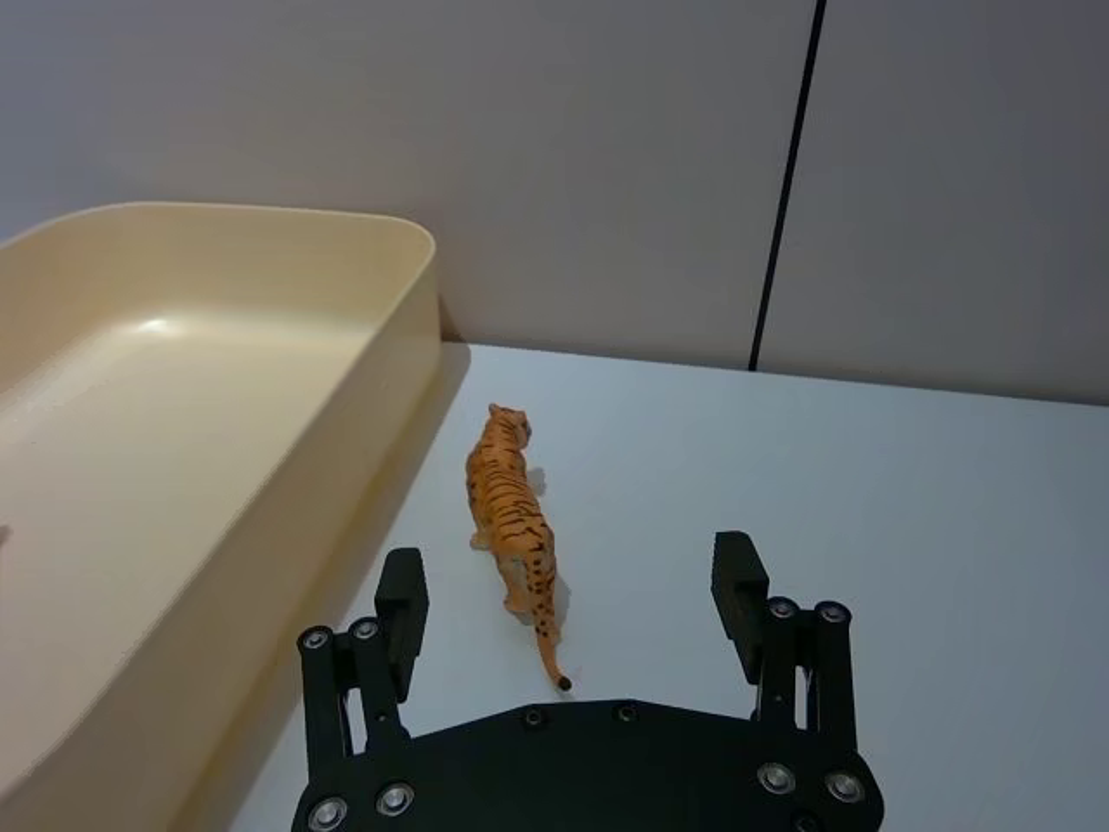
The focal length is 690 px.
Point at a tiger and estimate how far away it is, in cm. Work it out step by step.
Position in the image: (512, 522)
Edges: (490, 552), (553, 544)
Size in pixels = sqrt((553 - 490)^2 + (552 - 544)^2) = 64 px
Actual size ≈ 2.4 cm
Depth = focal length * actual size / size in pixels = 690 * 2.4 / 64 = 25.9 cm
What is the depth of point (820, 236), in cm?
35.4
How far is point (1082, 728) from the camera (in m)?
0.243
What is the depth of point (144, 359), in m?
0.428
